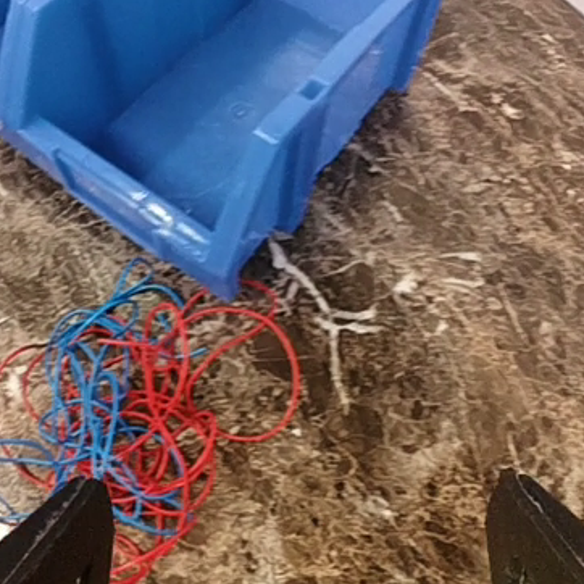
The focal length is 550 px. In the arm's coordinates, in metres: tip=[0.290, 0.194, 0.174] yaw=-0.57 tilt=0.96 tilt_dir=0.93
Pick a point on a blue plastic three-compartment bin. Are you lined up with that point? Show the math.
Blue plastic three-compartment bin: at (178, 20)
Where the gripper would land if it went straight down: (263, 513)
Gap right in the image: about -0.066 m
Gap up in the image: about 0.279 m
Image right, in the arm's axes = (cos(yaw), sin(yaw)) = (cos(-0.57), sin(-0.57)) = (0.842, -0.540)
Image up, in the arm's axes = (-sin(yaw), cos(yaw)) = (0.540, 0.842)
Move = gap right * image right + gap up * image up = -0.066 * (0.842, -0.540) + 0.279 * (0.540, 0.842) = (0.095, 0.271) m
New position = tip + move = (0.290, 0.194) + (0.095, 0.271) = (0.385, 0.465) m
Distance to move = sqrt(0.095^2 + 0.271^2) = 0.287 m
Lined up (within 0.02 m)? 0.287 >= 0.02, so no
